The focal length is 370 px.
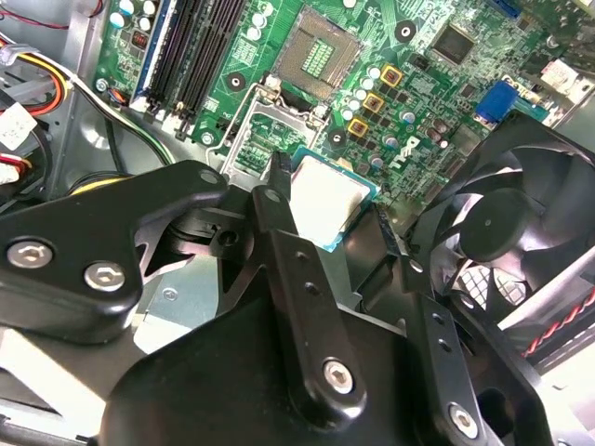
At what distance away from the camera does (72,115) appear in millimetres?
252

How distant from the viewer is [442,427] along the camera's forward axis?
6.4 centimetres

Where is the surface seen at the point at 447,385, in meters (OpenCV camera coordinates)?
(0.030, 0.033, 0.073)

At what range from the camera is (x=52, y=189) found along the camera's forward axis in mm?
281

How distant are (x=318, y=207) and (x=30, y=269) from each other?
0.107 meters

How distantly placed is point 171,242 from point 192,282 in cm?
6.8

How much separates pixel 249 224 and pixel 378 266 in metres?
0.049

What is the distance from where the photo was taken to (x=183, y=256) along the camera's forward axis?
4.07 inches

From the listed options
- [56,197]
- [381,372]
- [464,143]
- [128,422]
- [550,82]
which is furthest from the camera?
[56,197]

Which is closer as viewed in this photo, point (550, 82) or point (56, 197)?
point (550, 82)

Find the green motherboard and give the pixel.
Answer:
[408, 74]

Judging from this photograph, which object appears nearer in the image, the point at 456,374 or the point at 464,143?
the point at 456,374

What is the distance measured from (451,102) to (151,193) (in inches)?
8.27

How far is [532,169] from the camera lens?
171 millimetres

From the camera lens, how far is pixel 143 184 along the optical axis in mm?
92

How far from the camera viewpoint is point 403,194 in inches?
10.69

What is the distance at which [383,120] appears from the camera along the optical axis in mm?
241

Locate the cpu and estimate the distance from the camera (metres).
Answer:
(327,201), 0.150 metres

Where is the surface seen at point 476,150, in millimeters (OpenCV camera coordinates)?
(98, -39, 200)

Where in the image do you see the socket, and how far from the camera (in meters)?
[321, 56], 0.220 meters

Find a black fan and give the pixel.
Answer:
[522, 223]
